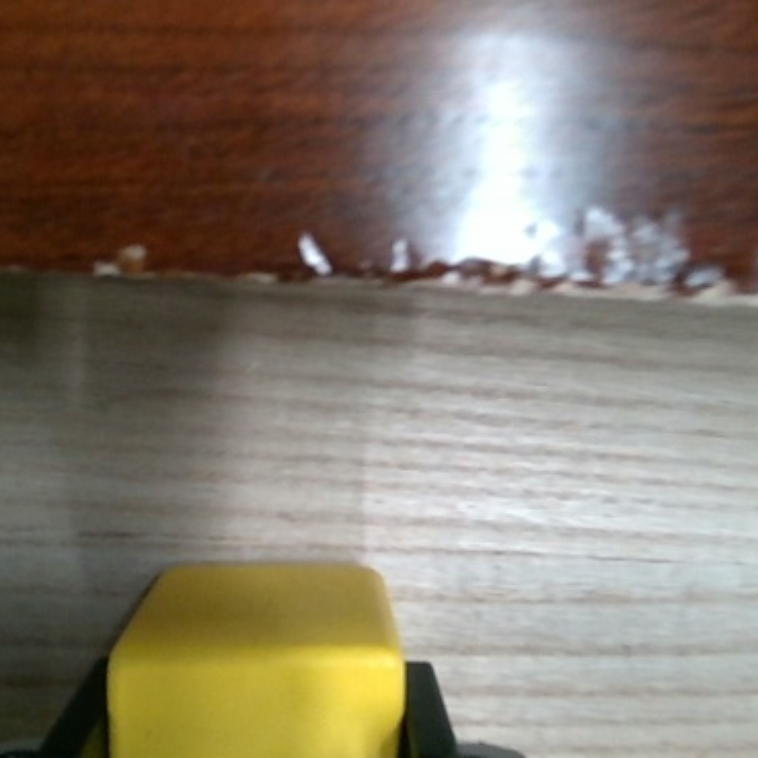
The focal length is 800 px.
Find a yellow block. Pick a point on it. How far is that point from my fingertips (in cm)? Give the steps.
Where the fingertips would meet: pixel (269, 705), depth: about 16.4 cm
Yellow block: pixel (255, 701), depth: about 13.2 cm
Ahead = object depth - fingertip depth = 13.2 - 16.4 = -3.2 cm
Right of the fingertips: about 0.0 cm
Down from the fingertips: about -1.2 cm
Distance = sqrt(ahead^2 + right^2 + down^2) = sqrt((-3.2)^2 + 0.0^2 + (-1.2)^2) = 3.4 cm
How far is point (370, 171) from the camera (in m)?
0.096
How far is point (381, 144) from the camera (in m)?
0.096
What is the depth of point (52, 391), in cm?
18.0
